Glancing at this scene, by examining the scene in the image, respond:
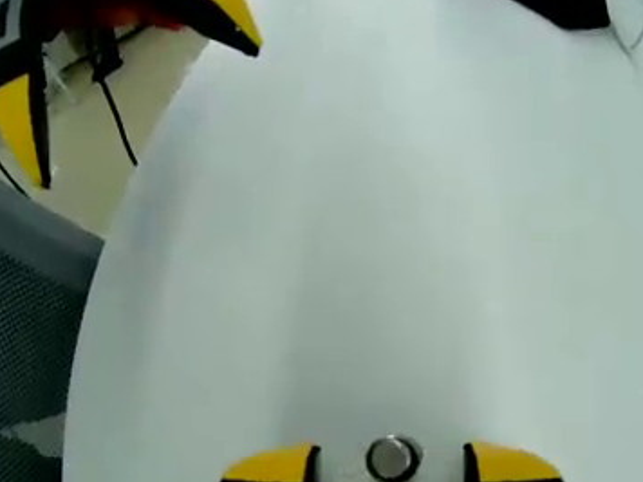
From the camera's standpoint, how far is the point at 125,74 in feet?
7.50

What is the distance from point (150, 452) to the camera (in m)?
0.17

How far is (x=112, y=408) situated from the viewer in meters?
0.18

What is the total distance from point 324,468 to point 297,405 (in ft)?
0.10

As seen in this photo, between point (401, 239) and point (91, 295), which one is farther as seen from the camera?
point (91, 295)

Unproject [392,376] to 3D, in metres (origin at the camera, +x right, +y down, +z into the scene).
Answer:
(0.030, 0.060, 0.157)

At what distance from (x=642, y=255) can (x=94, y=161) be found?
2.20 meters

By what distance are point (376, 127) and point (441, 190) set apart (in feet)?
0.22

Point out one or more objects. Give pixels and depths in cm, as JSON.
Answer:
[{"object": "upright pin", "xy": [391, 457], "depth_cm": 9.1}]

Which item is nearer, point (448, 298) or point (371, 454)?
point (371, 454)

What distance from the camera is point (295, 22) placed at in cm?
35.1

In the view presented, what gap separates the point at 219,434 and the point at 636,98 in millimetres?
362

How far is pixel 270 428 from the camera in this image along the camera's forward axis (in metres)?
0.16

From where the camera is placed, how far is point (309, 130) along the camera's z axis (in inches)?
9.82

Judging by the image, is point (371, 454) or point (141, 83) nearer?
point (371, 454)

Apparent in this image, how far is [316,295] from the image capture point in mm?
187

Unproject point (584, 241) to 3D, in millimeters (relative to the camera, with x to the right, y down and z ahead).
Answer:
(136, -2, 164)

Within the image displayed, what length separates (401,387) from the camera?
6.06 inches
